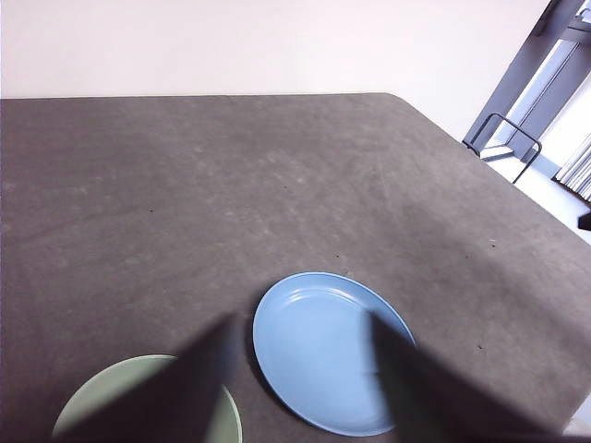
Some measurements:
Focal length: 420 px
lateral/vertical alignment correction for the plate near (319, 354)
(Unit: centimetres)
The offset is 1.8 centimeters to the right and 23.5 centimeters down.
